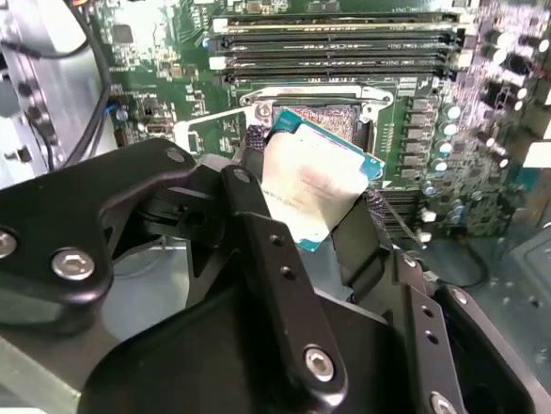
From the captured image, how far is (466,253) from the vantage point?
29.8 centimetres

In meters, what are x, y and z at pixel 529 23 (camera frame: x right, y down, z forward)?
(0.155, -0.112, 0.223)

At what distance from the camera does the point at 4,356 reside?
57 mm

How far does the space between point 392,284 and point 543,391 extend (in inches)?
1.61

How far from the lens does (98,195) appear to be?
0.252 feet

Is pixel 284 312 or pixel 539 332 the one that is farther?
pixel 539 332

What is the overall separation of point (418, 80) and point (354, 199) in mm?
137

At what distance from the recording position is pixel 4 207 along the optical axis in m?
0.063

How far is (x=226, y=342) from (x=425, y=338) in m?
0.045

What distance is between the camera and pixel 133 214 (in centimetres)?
9.9

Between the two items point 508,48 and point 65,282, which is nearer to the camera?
point 65,282

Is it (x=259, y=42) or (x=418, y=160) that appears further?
(x=418, y=160)

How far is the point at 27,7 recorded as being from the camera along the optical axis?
0.236m

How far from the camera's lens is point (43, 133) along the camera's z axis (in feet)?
0.926

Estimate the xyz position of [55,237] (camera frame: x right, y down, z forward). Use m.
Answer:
(-0.037, 0.005, 0.063)

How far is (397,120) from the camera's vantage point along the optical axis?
0.259 m

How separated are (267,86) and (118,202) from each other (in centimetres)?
18.6

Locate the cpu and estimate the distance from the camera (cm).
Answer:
[313, 177], 14.5 cm
